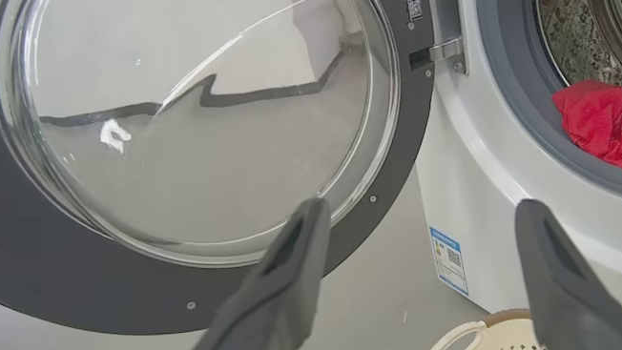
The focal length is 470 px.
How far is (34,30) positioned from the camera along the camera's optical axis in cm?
37.2

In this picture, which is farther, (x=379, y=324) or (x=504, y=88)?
(x=379, y=324)

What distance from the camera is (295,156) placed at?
0.486 m

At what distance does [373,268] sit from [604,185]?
541 mm

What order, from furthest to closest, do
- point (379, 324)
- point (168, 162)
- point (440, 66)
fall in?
point (379, 324)
point (440, 66)
point (168, 162)

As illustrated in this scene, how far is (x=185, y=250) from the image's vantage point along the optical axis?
454mm

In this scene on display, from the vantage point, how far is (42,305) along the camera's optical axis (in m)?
0.402

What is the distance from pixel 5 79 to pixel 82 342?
62.4 cm

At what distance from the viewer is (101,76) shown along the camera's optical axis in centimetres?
39.9

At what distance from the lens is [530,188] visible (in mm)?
495

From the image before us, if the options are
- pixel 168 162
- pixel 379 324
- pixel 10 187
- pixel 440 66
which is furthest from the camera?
pixel 379 324

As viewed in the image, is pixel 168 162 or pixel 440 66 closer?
pixel 168 162

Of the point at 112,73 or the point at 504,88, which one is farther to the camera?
the point at 504,88

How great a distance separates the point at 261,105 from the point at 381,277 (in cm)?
51.2

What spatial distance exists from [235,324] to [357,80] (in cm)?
42.4

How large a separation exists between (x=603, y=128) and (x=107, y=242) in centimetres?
45.8

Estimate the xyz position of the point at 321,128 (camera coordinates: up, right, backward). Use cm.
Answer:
(4.8, 1.1, -48.7)

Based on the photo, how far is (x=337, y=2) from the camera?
44.4 cm

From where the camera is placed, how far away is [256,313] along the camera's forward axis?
3.15 inches

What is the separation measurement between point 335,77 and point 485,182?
0.733 ft

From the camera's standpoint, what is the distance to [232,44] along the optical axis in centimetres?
42.6

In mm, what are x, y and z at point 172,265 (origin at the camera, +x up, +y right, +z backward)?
(-79, -120, -442)

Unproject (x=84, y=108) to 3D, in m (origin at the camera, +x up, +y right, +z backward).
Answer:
(0.052, -0.173, -0.401)
